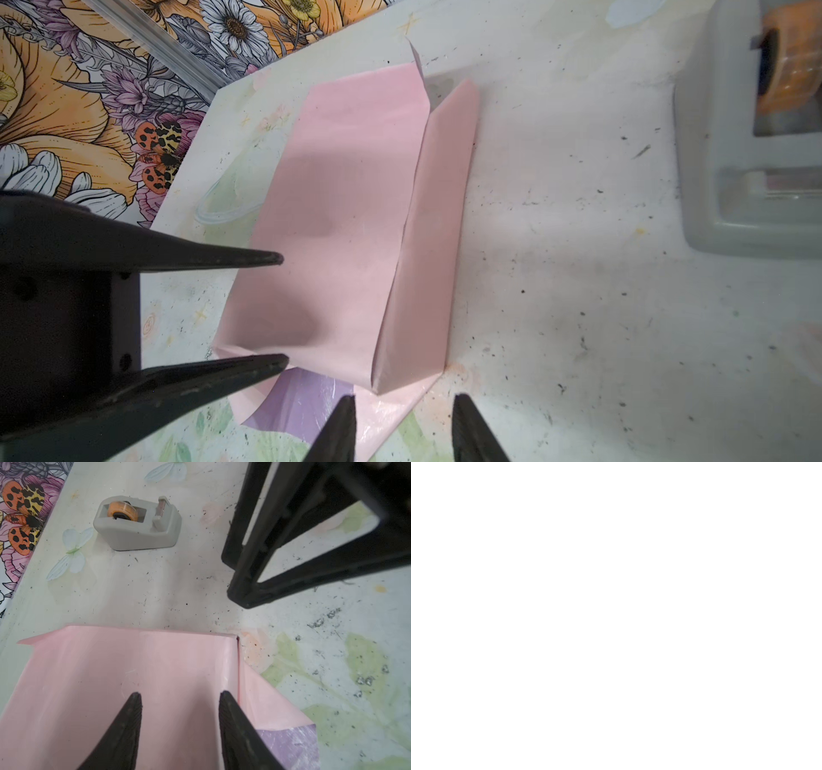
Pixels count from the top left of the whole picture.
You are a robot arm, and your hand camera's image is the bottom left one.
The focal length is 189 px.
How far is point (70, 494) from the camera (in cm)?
41.7
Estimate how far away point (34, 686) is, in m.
0.17
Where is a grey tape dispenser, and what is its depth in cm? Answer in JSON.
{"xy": [136, 525], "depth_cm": 25.7}
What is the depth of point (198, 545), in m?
0.26
